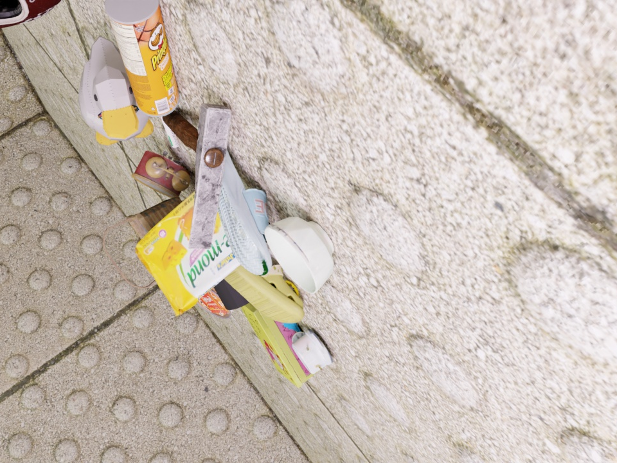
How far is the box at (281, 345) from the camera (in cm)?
135.0
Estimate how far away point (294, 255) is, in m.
0.807
